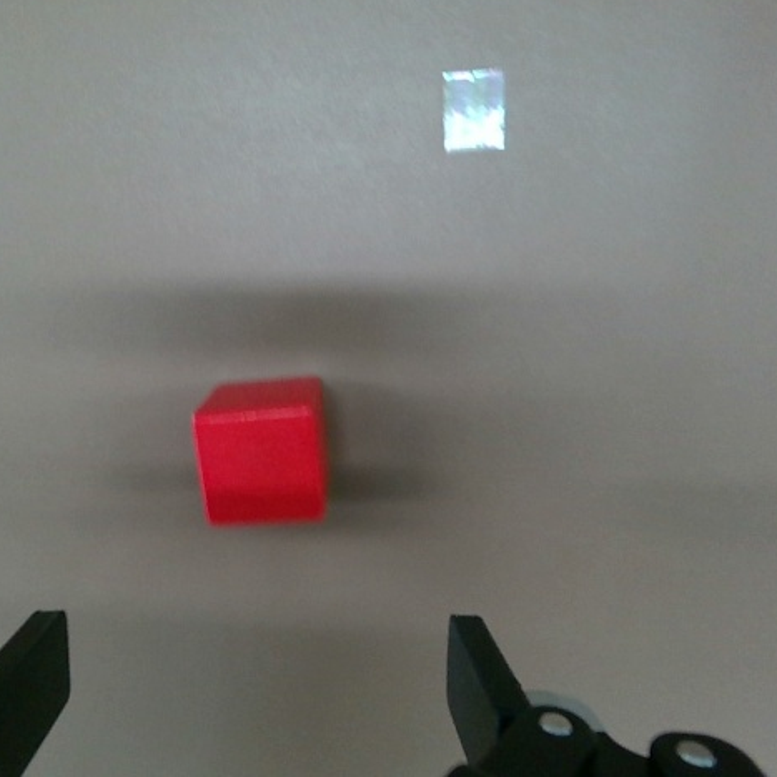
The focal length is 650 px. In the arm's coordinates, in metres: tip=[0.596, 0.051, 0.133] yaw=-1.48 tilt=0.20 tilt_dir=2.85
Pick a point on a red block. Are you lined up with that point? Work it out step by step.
Red block: pixel (257, 431)
Spot straight below the gripper: (291, 484)
Gap right in the image ~ -0.012 m
Gap up in the image ~ 0.022 m
Image right, in the arm's axes = (cos(yaw), sin(yaw)) = (cos(-1.48), sin(-1.48)) = (0.091, -0.996)
Image up, in the arm's axes = (-sin(yaw), cos(yaw)) = (0.996, 0.091)
Move = gap right * image right + gap up * image up = -0.012 * (0.091, -0.996) + 0.022 * (0.996, 0.091) = (0.021, 0.014) m
Goal = tip + move = (0.596, 0.051) + (0.021, 0.014) = (0.617, 0.065) m
Distance to move = sqrt(0.021**2 + 0.014**2) = 0.025 m
Lined up (within 0.02 m)? 0.025 >= 0.02, so no
